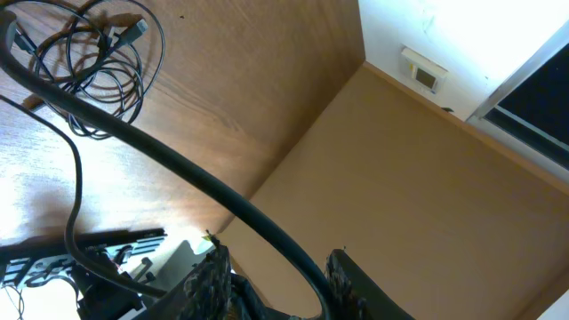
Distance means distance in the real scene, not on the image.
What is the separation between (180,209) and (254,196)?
1.147 feet

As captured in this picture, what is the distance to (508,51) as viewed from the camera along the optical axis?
1.599ft

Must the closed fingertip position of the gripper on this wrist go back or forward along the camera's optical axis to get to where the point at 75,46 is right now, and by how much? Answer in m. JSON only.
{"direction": "forward", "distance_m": 0.220}

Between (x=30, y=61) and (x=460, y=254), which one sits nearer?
(x=30, y=61)

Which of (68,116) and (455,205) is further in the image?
(455,205)

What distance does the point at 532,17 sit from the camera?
0.402m

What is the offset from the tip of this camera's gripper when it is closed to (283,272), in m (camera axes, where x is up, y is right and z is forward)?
(-0.335, -0.006, 0.854)

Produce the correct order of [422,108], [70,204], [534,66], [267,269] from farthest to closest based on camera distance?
[267,269]
[422,108]
[534,66]
[70,204]

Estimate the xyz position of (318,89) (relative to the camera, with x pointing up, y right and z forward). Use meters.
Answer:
(0.210, 0.099, 0.851)

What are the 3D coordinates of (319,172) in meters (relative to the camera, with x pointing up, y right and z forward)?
(-0.038, 0.115, 0.971)

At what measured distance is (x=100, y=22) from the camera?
31.8 centimetres

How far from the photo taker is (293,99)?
0.779m

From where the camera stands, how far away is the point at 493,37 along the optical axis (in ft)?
1.595

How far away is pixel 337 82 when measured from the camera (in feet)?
3.015

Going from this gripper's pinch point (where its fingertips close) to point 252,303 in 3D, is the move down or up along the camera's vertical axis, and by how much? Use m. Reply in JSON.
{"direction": "down", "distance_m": 0.024}

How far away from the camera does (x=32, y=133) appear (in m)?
0.344

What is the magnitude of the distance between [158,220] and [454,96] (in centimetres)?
81.6

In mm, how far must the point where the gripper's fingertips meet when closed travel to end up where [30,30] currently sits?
348

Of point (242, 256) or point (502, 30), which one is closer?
point (502, 30)

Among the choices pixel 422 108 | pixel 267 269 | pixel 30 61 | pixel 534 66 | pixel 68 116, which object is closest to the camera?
pixel 30 61

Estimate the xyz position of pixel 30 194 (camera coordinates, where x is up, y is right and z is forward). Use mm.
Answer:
(-47, -352, 395)

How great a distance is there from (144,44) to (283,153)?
65.2 centimetres

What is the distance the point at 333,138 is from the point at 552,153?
1.959ft

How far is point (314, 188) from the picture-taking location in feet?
3.170

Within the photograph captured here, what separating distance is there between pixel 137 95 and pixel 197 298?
1.377ft

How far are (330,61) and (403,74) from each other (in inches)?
9.13

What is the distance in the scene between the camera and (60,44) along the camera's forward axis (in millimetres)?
304
